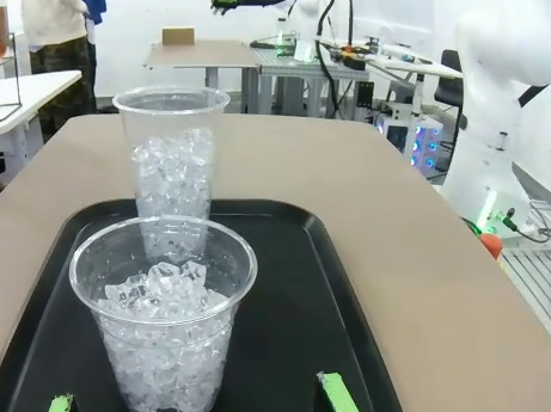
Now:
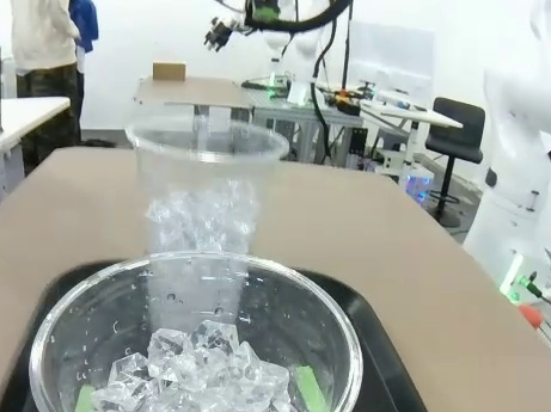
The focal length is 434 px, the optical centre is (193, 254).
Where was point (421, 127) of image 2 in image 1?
[427, 79]
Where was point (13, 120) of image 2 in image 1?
[30, 94]
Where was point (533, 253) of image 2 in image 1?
[508, 190]
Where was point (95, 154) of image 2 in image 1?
[106, 120]
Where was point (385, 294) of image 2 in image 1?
[344, 219]
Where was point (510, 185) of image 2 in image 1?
[480, 128]
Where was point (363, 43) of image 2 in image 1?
[366, 0]
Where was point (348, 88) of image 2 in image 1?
[354, 44]
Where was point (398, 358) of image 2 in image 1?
[340, 263]
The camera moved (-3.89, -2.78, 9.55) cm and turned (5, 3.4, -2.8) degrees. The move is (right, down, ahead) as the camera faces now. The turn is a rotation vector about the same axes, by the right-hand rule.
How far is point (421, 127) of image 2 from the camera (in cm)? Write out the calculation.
Same point in image 1: (427, 79)
Lens distortion: too large to triangulate
Estimated depth ≈ 315.6 cm
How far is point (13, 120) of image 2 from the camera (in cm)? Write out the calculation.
Same point in image 1: (30, 94)
Lens distortion: too large to triangulate
Estimated depth ≈ 86.1 cm
